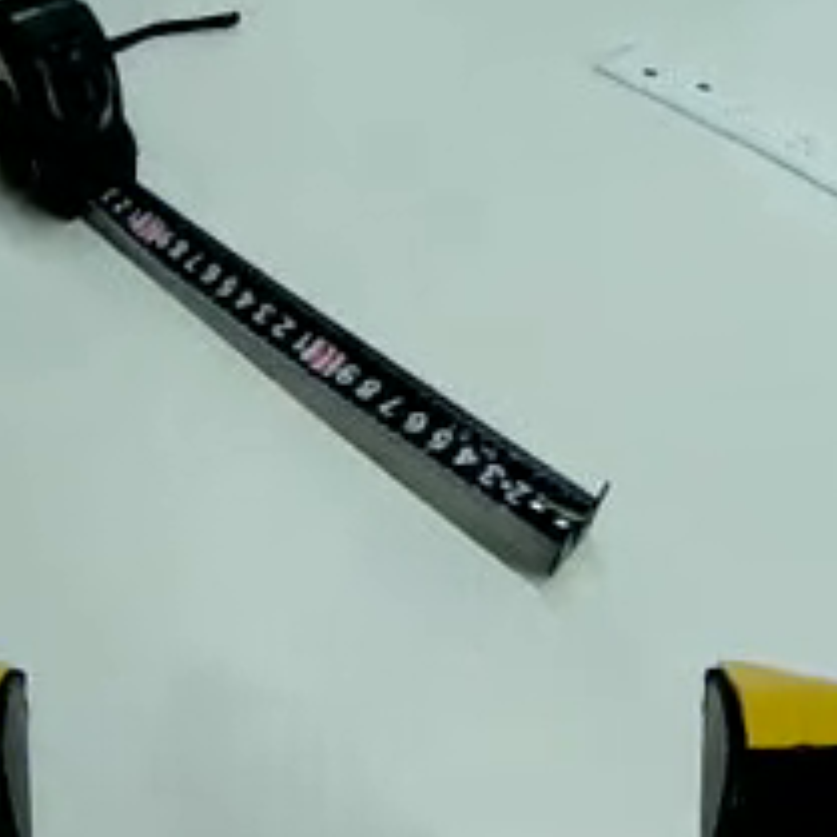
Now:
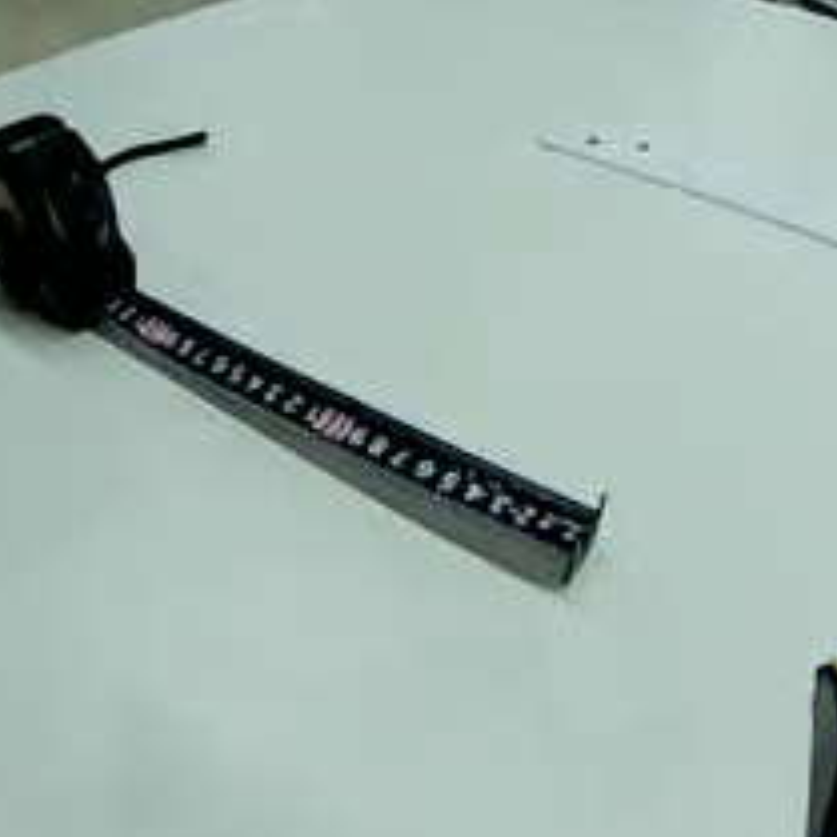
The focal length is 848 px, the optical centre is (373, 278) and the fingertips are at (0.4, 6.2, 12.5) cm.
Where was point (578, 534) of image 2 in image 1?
[572, 523]
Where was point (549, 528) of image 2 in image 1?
[540, 511]
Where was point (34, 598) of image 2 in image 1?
out of view
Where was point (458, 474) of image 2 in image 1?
[451, 433]
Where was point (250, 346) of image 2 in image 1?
[243, 256]
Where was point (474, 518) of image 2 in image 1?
[461, 486]
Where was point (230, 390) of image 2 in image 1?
[218, 304]
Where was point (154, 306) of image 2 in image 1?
[150, 200]
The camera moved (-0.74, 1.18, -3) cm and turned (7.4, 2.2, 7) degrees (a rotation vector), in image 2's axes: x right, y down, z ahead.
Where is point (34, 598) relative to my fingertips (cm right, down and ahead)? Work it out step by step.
In image 1: out of view, so can't triangulate
Estimated depth ≈ 24.6 cm
Right of the camera ≈ -11.0 cm
Down from the camera ≈ 10.4 cm
From the fingertips = (right, down, depth) - fingertips = (-11.0, 10.4, 24.6) - (0.4, 6.2, 12.5) = (-11.4, 4.2, 12.1) cm
Between the fingers? no
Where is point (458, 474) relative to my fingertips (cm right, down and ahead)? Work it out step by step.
In image 1: (451, 433)
Lens distortion: small
Without the rotation = (451, 433) rotated by (-7.4, -2.2, -7) degrees = (446, 539)
Shift in y = 539 - 474 = 65 px
Pixels from centre = 539 - 278 = 261 px
Depth = (focal length · move down - pixels from centre · move ahead) / shift = (848 · 1.18 - 261 · (-3)) / 65 = (1000.64 - (-783)) / 65 = 1783.64 / 65 = 27.4 cm
Right of the camera ≈ 2.8 cm
Down from the camera ≈ 6.5 cm
From the fingertips = (right, down, depth) - fingertips = (2.8, 6.5, 27.4) - (0.4, 6.2, 12.5) = (2.4, 0.3, 14.9) cm
Between the fingers? no
